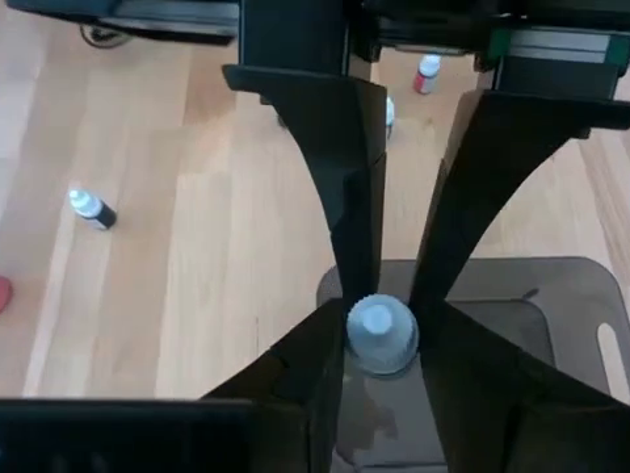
### Estimate the true distance between the spot at (146, 179) and the spot at (175, 367). Answer in centimetres. Just the number.
16.6

### Compared with the spot at (301, 90), is the spot at (54, 191) farther from the camera? (Y/N)
Y

### Depth to the spot at (424, 146), please. Answer in centimetres. Just the number.
39.5

